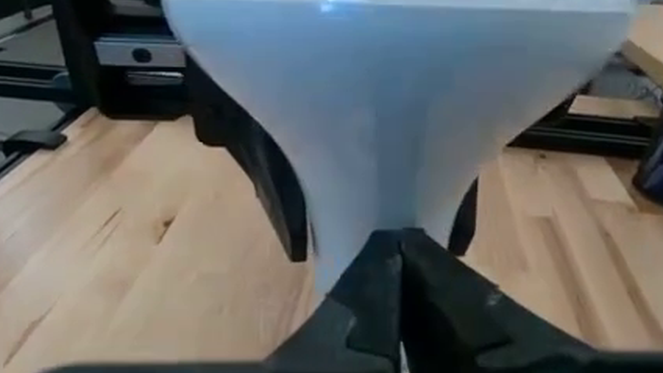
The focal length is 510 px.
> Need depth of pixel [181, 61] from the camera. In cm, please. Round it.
18
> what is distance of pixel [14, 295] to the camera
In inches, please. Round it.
14
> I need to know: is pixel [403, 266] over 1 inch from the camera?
yes
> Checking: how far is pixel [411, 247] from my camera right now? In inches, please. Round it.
4
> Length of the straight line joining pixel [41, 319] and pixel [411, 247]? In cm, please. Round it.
34
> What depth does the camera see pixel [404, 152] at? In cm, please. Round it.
10
